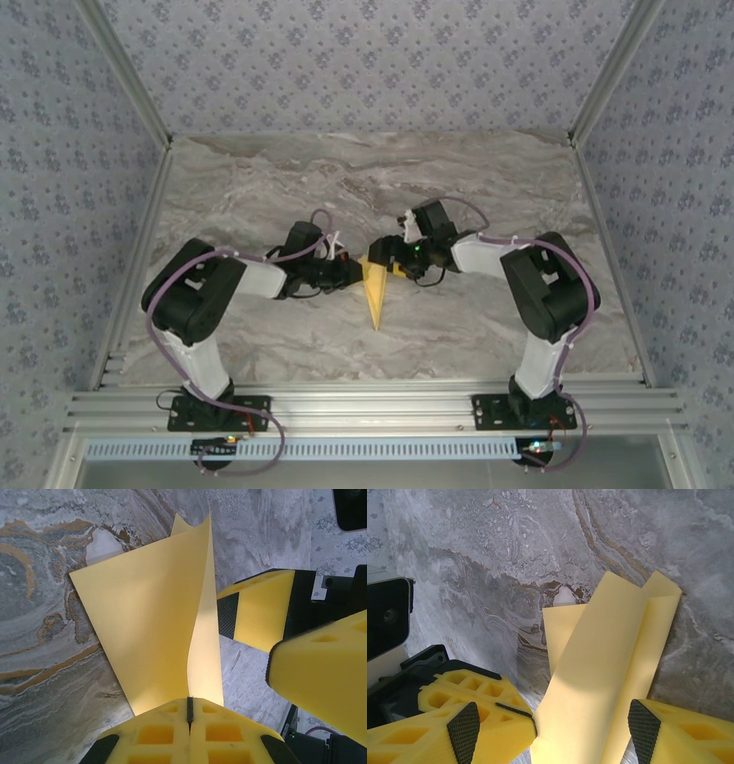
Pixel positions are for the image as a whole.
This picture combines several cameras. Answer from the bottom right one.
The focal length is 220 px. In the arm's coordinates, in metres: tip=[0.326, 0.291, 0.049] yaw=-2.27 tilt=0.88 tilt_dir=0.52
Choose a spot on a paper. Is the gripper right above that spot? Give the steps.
Paper: at (608, 660)
Spot straight below the gripper: (580, 697)
Offset right in the picture: about 0.009 m
Offset up in the picture: about 0.018 m
Picture right, in the arm's axes = (cos(yaw), sin(yaw)) = (cos(-2.27), sin(-2.27)) = (-0.644, -0.765)
Picture up, in the arm's axes = (-sin(yaw), cos(yaw)) = (0.765, -0.644)
Move = offset right * picture right + offset up * picture up = 0.009 * (-0.644, -0.765) + 0.018 * (0.765, -0.644) = (0.008, -0.018) m
Goal = tip + move = (0.326, 0.291) + (0.008, -0.018) = (0.334, 0.273) m
Length of the move = sqrt(0.008^2 + (-0.018)^2) = 0.01970 m
Lined up (within 0.02 m)? 0.01970 < 0.02, so yes
